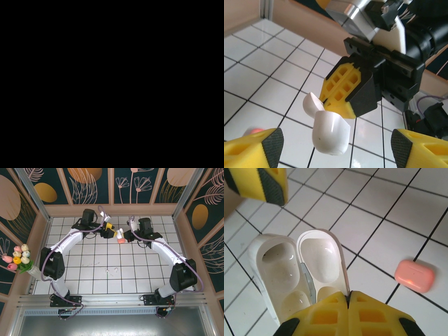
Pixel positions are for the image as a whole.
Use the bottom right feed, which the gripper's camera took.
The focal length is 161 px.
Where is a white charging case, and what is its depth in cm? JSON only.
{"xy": [288, 265], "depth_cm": 8.5}
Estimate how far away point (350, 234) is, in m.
0.36
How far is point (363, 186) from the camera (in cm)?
41.6
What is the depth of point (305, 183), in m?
0.51
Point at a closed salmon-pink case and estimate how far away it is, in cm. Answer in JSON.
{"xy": [415, 275], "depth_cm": 26.0}
